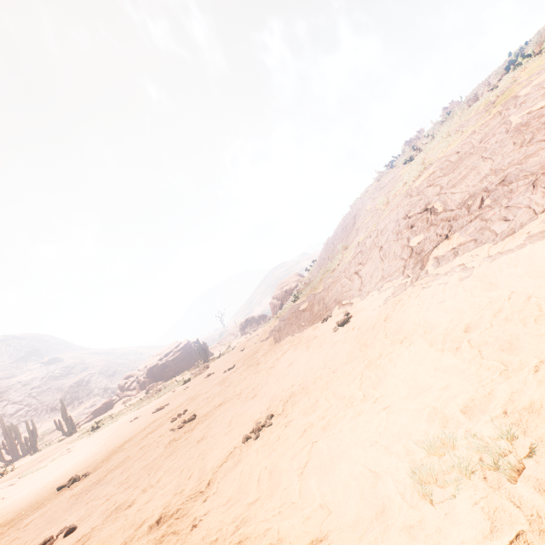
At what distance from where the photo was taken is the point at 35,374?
70750 mm

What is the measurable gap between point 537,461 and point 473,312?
2302 mm

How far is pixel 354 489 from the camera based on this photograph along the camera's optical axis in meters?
1.88

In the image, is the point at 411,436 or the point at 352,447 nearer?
the point at 411,436

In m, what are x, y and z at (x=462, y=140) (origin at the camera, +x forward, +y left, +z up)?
(7.29, -5.09, 3.52)

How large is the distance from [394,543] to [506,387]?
1.40m

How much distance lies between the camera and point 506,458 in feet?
5.05

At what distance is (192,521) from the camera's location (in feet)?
8.10

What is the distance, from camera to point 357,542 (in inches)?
59.6

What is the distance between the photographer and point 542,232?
3738mm

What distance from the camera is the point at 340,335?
6324mm

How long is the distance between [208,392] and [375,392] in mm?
7744

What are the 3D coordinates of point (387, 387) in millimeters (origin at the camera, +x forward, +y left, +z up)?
(3098, -1302, -1312)

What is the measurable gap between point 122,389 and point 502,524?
49761mm

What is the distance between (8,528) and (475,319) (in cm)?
908

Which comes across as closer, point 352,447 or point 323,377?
point 352,447

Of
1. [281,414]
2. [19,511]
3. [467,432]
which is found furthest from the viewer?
[19,511]

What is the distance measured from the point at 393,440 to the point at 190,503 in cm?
212

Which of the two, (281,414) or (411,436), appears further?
(281,414)

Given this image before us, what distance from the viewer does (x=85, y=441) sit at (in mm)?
14469

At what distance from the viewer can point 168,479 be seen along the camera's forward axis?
3.71 m

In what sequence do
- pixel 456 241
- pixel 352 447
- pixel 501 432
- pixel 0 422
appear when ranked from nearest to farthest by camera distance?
1. pixel 501 432
2. pixel 352 447
3. pixel 456 241
4. pixel 0 422

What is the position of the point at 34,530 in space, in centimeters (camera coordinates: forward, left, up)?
(438, 383, -416)
